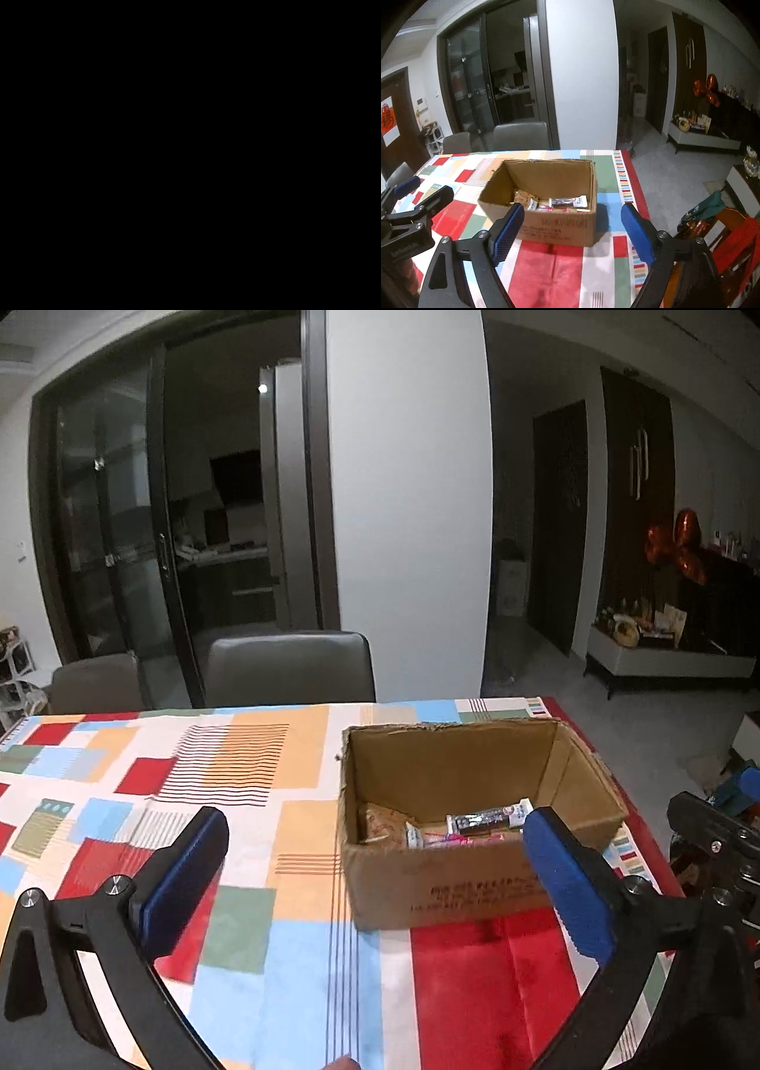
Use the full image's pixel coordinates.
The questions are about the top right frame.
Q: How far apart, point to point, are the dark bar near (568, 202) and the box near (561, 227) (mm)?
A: 139mm
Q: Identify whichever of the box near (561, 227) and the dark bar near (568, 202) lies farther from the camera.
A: The dark bar
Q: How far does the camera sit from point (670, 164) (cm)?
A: 164.9cm
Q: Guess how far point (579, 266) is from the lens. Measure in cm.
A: 26.6cm
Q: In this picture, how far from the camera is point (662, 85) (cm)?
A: 202.2cm
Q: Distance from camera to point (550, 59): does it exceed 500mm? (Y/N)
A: Y
